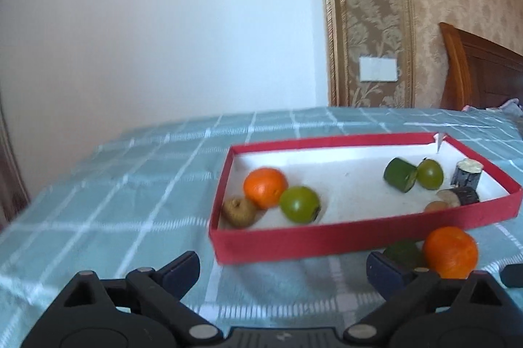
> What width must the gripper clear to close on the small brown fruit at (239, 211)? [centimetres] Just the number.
3.4
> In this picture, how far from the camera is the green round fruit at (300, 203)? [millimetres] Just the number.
225
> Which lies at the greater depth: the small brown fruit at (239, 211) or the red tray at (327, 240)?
small brown fruit
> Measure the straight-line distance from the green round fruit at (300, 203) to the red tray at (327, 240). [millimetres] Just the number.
46
